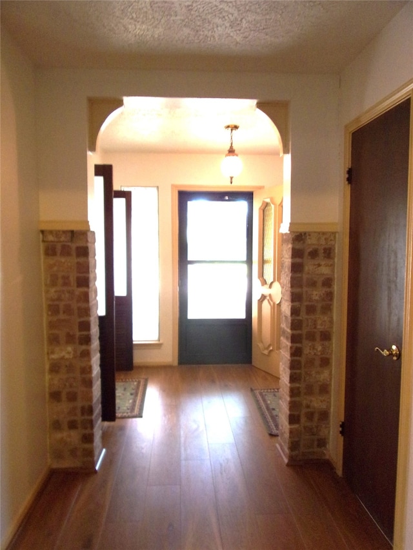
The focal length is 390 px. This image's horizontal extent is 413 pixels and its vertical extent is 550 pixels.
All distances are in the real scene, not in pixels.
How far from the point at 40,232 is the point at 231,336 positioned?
288 cm

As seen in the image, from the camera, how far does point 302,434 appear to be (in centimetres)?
257

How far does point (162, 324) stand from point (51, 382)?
218cm

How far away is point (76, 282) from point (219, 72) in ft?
5.14

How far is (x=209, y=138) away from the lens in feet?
12.4

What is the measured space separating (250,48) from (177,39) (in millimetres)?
406

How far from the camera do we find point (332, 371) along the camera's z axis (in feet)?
8.34

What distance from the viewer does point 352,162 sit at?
7.54 ft

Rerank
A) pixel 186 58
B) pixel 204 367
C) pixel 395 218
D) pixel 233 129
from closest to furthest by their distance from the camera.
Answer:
pixel 395 218 < pixel 186 58 < pixel 233 129 < pixel 204 367

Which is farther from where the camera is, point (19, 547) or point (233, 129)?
point (233, 129)

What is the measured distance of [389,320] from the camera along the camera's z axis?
6.21ft

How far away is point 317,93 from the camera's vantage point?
245 cm

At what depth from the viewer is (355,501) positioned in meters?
2.21

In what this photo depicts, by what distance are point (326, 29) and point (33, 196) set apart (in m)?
1.83

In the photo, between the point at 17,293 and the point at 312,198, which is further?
the point at 312,198

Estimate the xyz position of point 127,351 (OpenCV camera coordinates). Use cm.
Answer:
(-92, 89, 449)

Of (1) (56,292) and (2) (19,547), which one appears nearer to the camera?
(2) (19,547)

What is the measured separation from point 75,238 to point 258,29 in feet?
5.05

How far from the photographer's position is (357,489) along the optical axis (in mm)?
2240

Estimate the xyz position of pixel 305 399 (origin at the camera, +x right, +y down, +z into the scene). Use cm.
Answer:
(65, 82, 256)

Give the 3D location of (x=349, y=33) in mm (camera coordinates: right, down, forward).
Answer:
(729, -1232, 1979)

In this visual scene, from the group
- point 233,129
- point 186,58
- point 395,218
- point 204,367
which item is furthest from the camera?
point 204,367

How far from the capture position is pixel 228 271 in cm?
471
